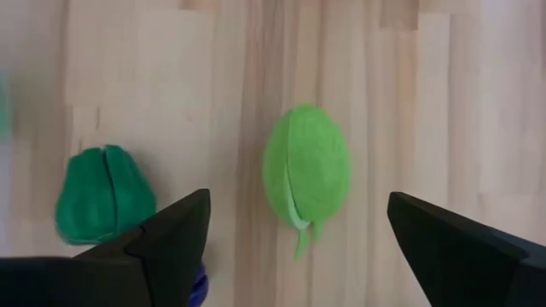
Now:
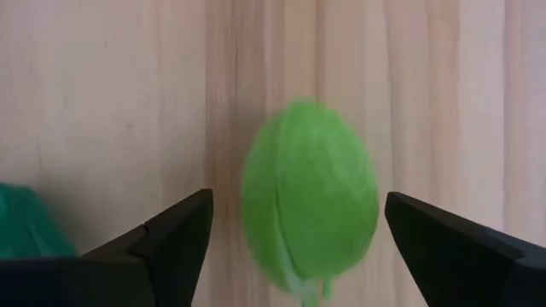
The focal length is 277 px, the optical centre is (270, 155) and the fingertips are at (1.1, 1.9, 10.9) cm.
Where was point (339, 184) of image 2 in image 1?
[329, 164]
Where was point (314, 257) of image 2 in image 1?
[310, 204]
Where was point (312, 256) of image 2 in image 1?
[309, 203]
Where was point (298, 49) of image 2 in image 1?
[305, 73]
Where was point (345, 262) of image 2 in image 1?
[329, 210]
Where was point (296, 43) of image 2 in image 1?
[304, 69]
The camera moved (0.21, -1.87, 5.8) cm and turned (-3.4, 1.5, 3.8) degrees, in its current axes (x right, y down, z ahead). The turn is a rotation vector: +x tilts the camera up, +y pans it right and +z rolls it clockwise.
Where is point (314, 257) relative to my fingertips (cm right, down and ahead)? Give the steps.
Same point in image 1: (310, 204)
Lens distortion: small
With the camera's turn undone = (310, 204) rotated by (3.4, -1.5, -3.8) degrees = (305, 185)
Parallax in y = 185 - 257 = -72 px
Pixels from centre = 185 - 155 = 30 px
Depth = (focal length * move down - pixels from centre * move ahead) / parallax = (277 * (-1.87) - 30 * 5.8) / (-72) = (-517.99 - 174) / (-72) = -691.99 / (-72) = 9.6 cm
Right of the camera = (x - centre x) * depth / focal length = (314 - 270) * 9.6 / 277 = 1.5 cm
Down from the camera = (y - centre y) * depth / focal length = (257 - 155) * 9.6 / 277 = 3.5 cm
Offset = (right, down, depth) - fingertips = (1.5, 3.5, 9.6) - (1.1, 1.9, 10.9) = (0.4, 1.6, -1.3) cm
Between the fingers? maybe
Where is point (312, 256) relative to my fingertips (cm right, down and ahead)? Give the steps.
Same point in image 1: (309, 203)
Lens distortion: small
With the camera's turn undone = (309, 203) rotated by (3.4, -1.5, -3.8) degrees = (304, 184)
Parallax in y = 184 - 256 = -72 px
Pixels from centre = 184 - 155 = 29 px
Depth = (focal length * move down - pixels from centre * move ahead) / parallax = (277 * (-1.87) - 29 * 5.8) / (-72) = (-517.99 - 168.2) / (-72) = -686.19 / (-72) = 9.5 cm
Right of the camera = (x - centre x) * depth / focal length = (312 - 270) * 9.5 / 277 = 1.4 cm
Down from the camera = (y - centre y) * depth / focal length = (256 - 155) * 9.5 / 277 = 3.5 cm
Offset = (right, down, depth) - fingertips = (1.4, 3.5, 9.5) - (1.1, 1.9, 10.9) = (0.3, 1.6, -1.4) cm
Between the fingers? maybe
